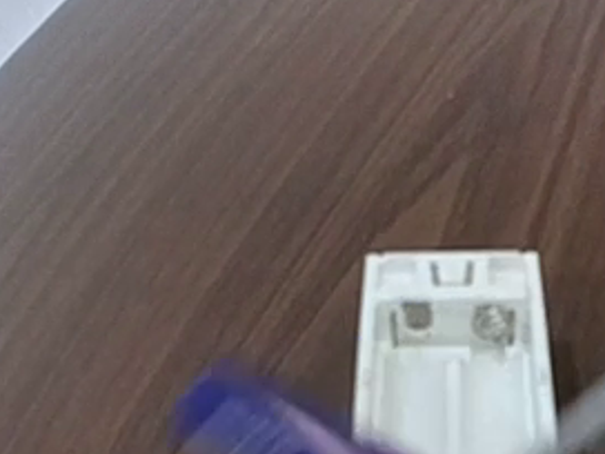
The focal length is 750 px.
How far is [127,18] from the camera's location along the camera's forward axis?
41.8 cm

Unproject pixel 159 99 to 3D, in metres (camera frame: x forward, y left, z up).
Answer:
(0.309, 0.060, 0.054)

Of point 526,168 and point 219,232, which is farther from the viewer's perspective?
point 219,232

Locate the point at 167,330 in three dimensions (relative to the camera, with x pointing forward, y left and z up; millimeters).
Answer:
(198, 36, -27)

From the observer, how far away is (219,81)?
11.33 inches

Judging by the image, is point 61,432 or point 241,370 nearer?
point 241,370

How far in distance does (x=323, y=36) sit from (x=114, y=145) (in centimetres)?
9.5

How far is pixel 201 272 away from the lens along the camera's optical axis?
0.208m

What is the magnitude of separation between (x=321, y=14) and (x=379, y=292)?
7.34 inches

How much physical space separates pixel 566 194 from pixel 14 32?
0.496 meters

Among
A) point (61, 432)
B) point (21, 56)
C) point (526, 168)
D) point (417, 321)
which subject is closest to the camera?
point (417, 321)

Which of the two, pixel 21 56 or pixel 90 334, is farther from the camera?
pixel 21 56

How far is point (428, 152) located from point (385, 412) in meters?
0.096

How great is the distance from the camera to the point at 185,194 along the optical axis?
0.792ft

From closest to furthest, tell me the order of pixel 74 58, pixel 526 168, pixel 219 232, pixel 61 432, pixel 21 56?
pixel 526 168 < pixel 61 432 < pixel 219 232 < pixel 74 58 < pixel 21 56

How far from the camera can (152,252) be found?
0.229m

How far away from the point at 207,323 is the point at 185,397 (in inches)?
0.85

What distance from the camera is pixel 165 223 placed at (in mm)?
236

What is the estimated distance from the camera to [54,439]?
196 millimetres

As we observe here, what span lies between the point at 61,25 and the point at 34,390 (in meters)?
0.358

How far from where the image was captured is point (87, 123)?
33.6 cm

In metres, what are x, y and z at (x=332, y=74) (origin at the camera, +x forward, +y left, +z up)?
(0.246, -0.009, 0.050)

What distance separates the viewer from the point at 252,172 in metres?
0.229
